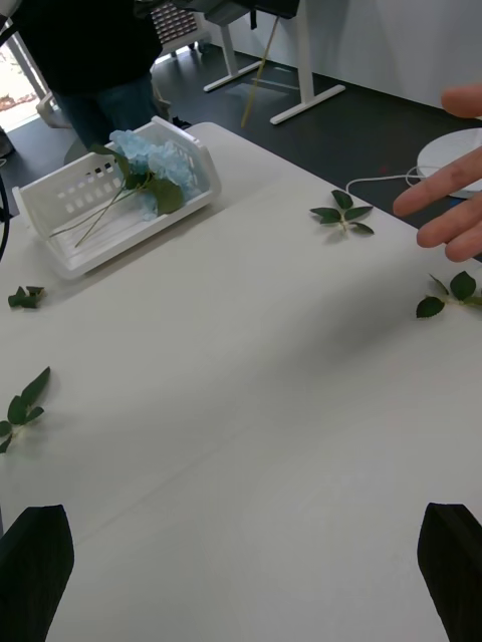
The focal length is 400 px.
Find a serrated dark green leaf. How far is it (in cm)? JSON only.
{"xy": [429, 306], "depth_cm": 51.5}
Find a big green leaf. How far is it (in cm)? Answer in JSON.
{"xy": [341, 199], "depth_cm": 72.4}
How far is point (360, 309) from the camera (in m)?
0.563
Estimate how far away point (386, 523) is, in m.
0.386
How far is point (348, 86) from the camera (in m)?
2.804
